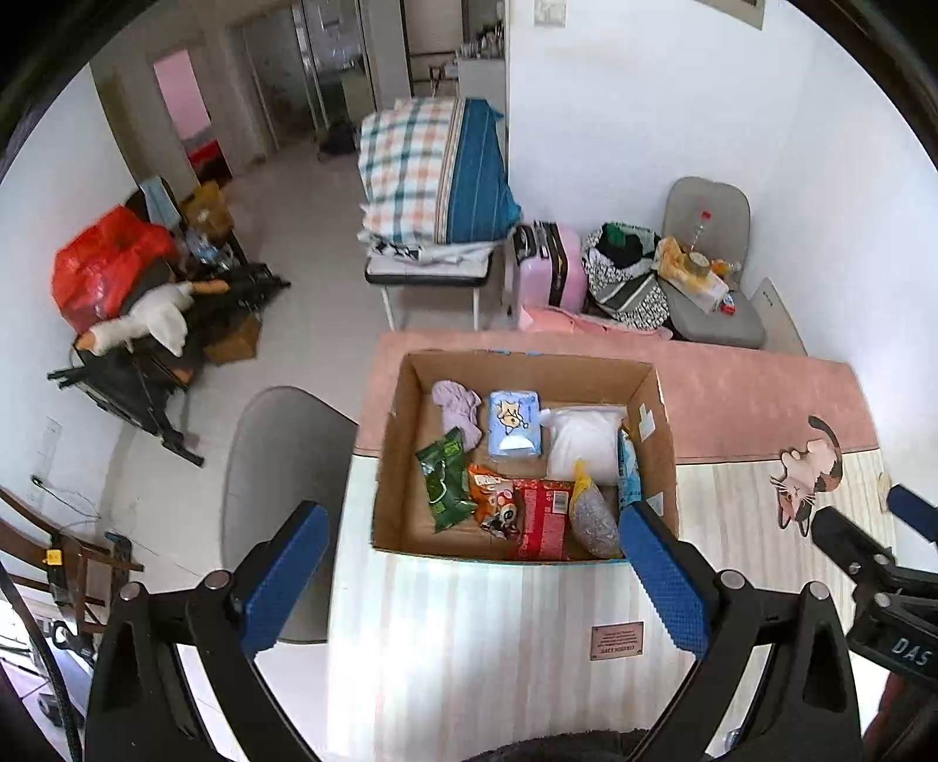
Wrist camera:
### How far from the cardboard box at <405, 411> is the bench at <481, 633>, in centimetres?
31.1

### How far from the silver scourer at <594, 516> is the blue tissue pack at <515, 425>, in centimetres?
16.5

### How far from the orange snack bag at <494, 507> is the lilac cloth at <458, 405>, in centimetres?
14.6

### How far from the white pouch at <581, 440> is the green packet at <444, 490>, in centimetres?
18.2

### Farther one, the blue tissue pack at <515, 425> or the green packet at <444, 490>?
blue tissue pack

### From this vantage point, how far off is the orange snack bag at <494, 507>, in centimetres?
42.2

